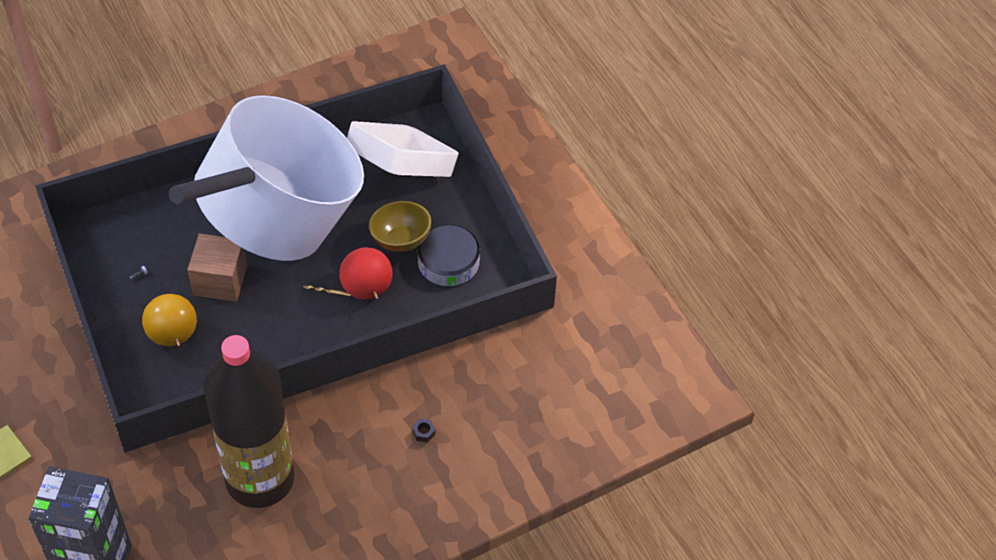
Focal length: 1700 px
The estimated depth of pixel 379,393 from the camera is 222 centimetres.
The box at 78,518 has a depth from the camera of 191 centimetres.
From the viewpoint of this photo, the tray at 404,138 is 244 centimetres away.
The range from the camera to pixel 509,302 is 225 centimetres.
